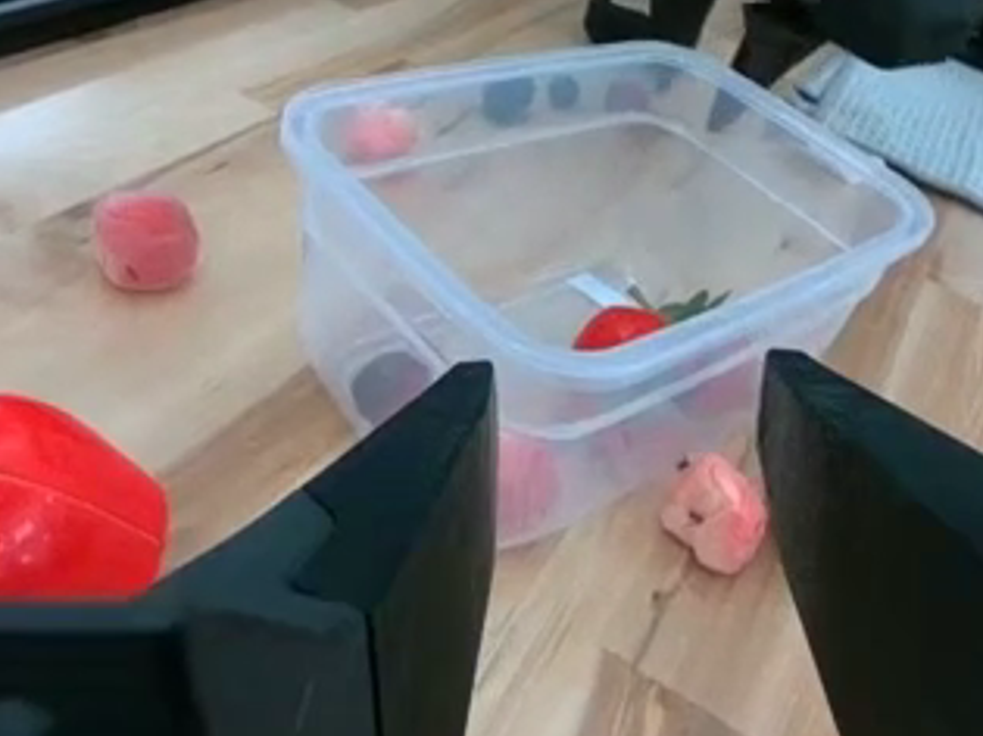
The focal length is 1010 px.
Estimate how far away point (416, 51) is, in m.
0.502
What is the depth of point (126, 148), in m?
0.369
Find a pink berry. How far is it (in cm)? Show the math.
Location: (141, 232)
Endpoints: (95, 243), (198, 243)
Size in the image = 198 - 95 = 103 px
Physical size ≈ 3.0 cm
Depth = focal length * physical size / size in the image = 1010 * 3.0 / 103 = 29.4 cm
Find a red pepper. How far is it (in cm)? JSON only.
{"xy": [10, 509], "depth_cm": 18.5}
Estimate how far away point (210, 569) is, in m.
0.063
